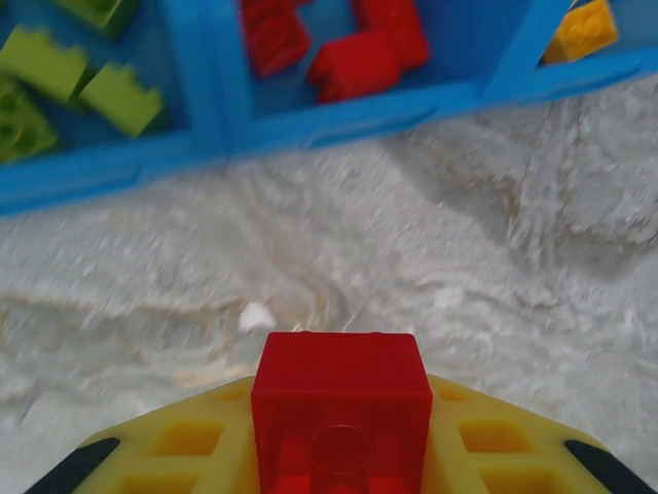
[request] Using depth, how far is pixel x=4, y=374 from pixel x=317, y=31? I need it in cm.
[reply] about 26.2 cm
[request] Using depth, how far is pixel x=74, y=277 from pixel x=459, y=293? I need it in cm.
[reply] about 24.0 cm
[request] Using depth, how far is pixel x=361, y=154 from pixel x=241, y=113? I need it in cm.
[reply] about 11.0 cm
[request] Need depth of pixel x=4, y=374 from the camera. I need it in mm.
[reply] about 211 mm
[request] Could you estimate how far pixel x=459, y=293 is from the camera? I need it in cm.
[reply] about 28.5 cm
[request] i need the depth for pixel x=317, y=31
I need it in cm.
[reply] about 24.9 cm
